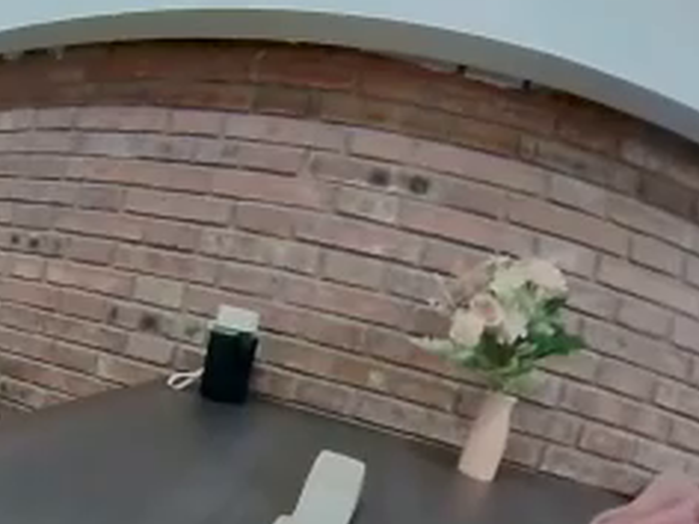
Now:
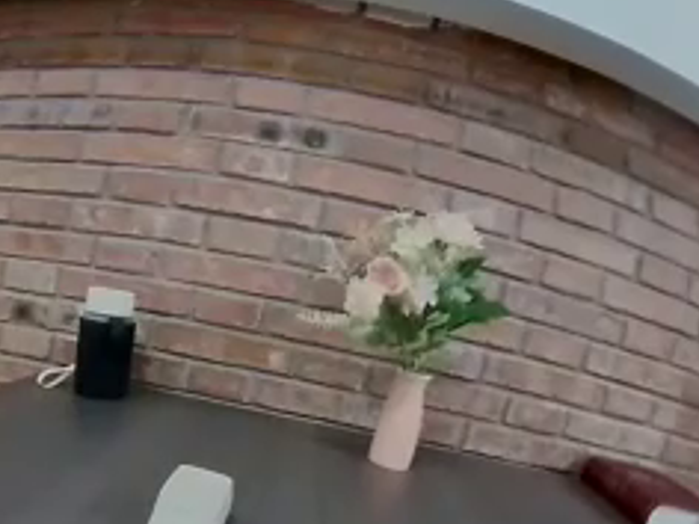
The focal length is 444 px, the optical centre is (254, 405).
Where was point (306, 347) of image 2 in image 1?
[404, 369]
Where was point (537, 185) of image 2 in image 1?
[614, 231]
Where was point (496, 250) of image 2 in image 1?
[577, 290]
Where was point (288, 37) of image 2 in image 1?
[397, 93]
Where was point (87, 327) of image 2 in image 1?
[217, 339]
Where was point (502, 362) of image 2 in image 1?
[577, 392]
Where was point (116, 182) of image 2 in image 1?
[242, 214]
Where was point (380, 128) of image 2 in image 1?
[477, 178]
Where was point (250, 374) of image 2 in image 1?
[352, 390]
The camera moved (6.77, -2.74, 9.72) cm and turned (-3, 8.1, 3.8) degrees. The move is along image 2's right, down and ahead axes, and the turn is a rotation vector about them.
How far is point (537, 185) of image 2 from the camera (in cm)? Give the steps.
Match in image 1: (614, 231)
Lens distortion: too large to triangulate
Estimated depth ≈ 60.3 cm
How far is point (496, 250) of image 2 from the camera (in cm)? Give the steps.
Match in image 1: (577, 290)
Lens distortion: too large to triangulate
Estimated depth ≈ 63.6 cm
